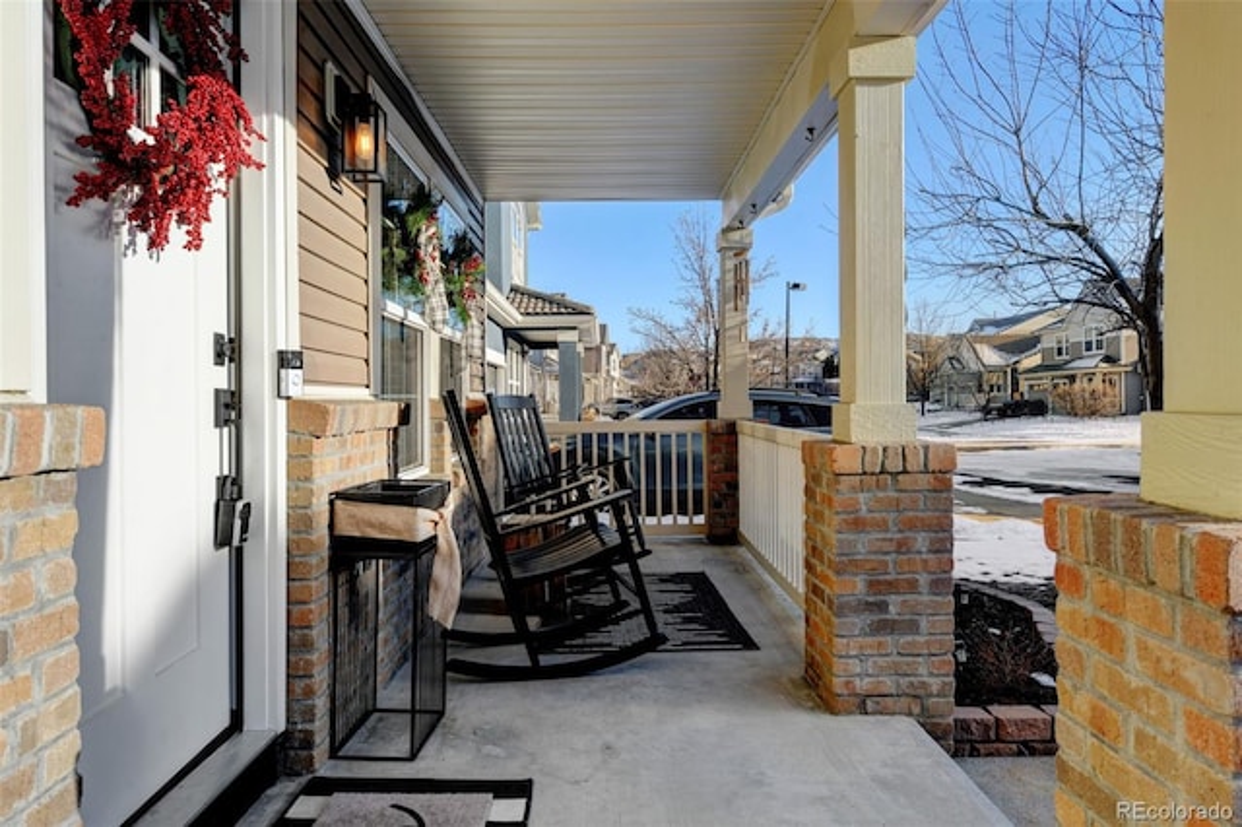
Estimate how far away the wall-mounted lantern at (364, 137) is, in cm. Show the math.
Endpoints: (364, 92), (364, 181)
Physical size ~ 30.0 cm
Size in the image = 181 - 92 = 89 px
Focal length ~ 800 px
Depth = focal length * physical size / size in the image = 800 * 30.0 / 89 = 269.7 cm
